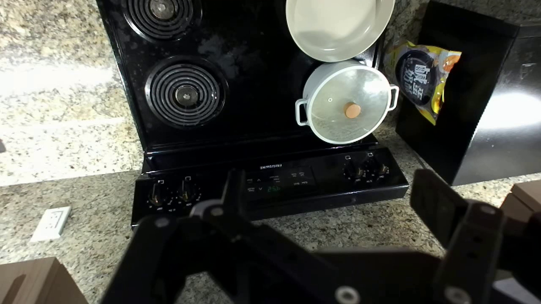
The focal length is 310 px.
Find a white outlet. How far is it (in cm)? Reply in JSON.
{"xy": [53, 220], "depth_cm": 85.5}
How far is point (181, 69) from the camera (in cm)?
80.6
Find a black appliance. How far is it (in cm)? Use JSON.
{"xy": [479, 147], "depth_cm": 84.7}
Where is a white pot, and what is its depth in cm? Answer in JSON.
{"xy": [344, 82], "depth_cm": 84.2}
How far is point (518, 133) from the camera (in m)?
0.85
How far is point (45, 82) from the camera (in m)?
0.83
